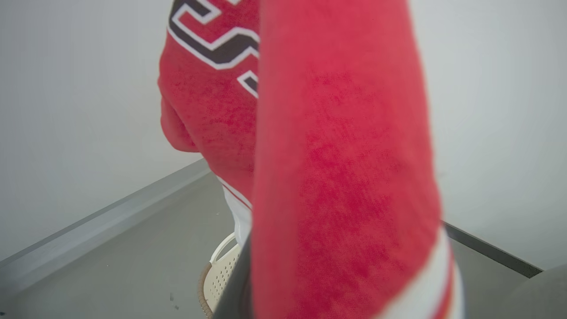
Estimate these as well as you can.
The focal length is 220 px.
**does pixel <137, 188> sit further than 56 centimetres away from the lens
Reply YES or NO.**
YES

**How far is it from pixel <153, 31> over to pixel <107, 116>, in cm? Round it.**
It's about 27 centimetres.

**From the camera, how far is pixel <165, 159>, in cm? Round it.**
Roughly 78 centimetres from the viewpoint.

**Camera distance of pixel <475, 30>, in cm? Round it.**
The camera is 47 centimetres from pixel <475, 30>.

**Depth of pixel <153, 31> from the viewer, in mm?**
It's roughly 587 millimetres from the lens.

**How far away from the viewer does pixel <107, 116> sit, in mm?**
602 millimetres or so.

